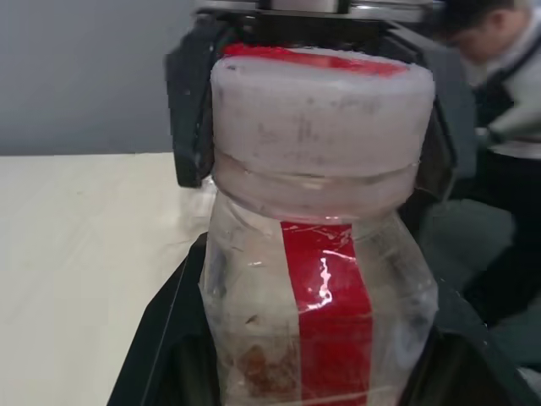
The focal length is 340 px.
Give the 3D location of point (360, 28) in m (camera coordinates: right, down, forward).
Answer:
(0.029, -0.056, 0.105)

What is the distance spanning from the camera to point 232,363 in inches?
2.40

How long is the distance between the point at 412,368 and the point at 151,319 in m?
0.05

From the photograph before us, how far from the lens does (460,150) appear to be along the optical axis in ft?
0.21

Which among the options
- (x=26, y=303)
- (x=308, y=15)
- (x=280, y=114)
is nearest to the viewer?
(x=280, y=114)

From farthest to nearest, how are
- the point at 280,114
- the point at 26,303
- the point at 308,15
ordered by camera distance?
the point at 26,303, the point at 308,15, the point at 280,114

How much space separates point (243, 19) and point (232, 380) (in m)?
0.10

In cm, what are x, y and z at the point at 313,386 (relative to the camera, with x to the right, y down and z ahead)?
(0.8, 3.3, 5.9)

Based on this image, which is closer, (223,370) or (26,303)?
(223,370)

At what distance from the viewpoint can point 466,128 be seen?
0.215ft

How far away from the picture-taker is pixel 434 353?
6.1 cm

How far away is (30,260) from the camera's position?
0.38 meters

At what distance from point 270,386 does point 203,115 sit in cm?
5.1

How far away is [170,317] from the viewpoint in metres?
0.06

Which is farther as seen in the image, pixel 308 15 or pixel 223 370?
pixel 308 15

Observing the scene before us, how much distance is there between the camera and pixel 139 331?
0.06 metres

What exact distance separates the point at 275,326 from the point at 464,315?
3.7 centimetres

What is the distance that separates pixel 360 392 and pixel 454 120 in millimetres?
55

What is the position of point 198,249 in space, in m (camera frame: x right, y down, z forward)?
(-0.016, 0.010, 0.075)

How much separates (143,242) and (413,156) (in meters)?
0.39

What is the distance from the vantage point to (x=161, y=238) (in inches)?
16.05

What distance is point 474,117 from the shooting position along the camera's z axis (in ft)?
0.21
